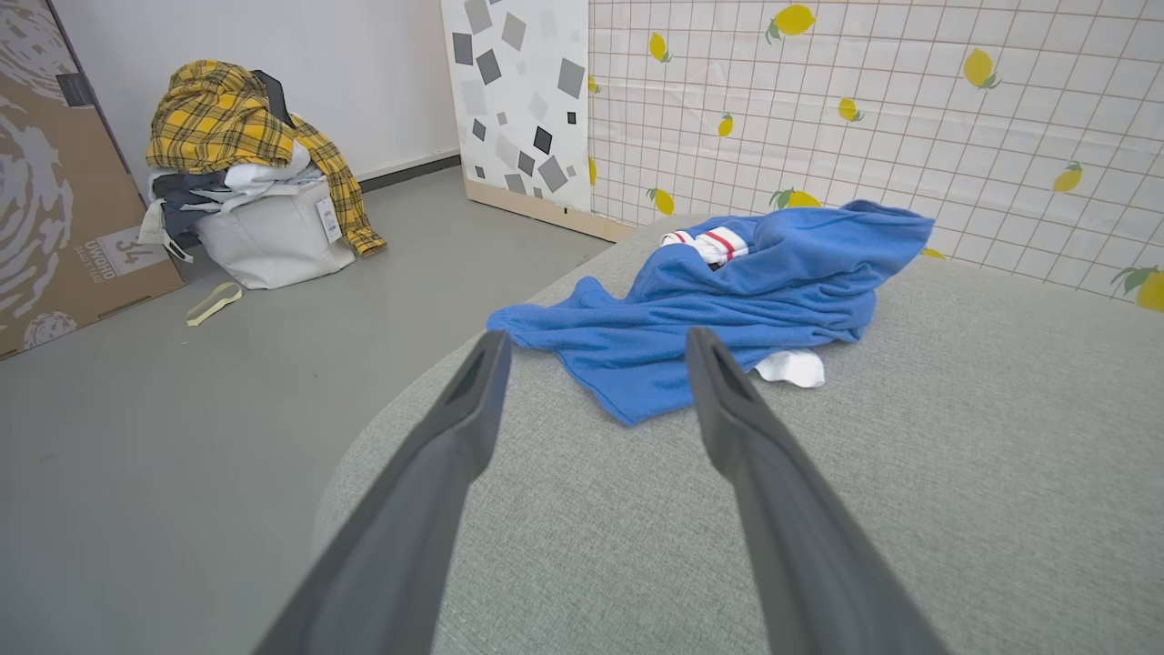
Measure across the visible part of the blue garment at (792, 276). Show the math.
Physical span ≈ 25.9 cm
Opposite edges: (563, 364), (932, 223)
Span in pixels = √((932 - 563)² + (364 - 223)²) = 395 px
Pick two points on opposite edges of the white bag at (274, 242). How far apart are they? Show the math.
Physical span ≈ 22.7 cm
Opposite edges: (261, 199), (288, 284)
Span in pixels = √((288 - 261)² + (284 - 199)²) = 89 px
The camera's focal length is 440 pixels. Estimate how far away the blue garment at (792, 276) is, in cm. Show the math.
Depth = focal length · physical span / span in pixels = 440 · 25.9 / 395 = 28.9 cm
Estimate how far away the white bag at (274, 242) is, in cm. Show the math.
Depth = focal length · physical span / span in pixels = 440 · 22.7 / 89 = 112.2 cm
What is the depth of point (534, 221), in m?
1.478
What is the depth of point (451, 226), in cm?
147.5
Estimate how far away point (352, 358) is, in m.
0.928
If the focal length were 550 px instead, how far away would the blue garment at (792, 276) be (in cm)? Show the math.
Depth = focal length · physical span / span in pixels = 550 · 25.9 / 395 = 36.1 cm
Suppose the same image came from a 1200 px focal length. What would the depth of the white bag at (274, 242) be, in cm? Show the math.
Depth = focal length · physical span / span in pixels = 1200 · 22.7 / 89 = 306.1 cm
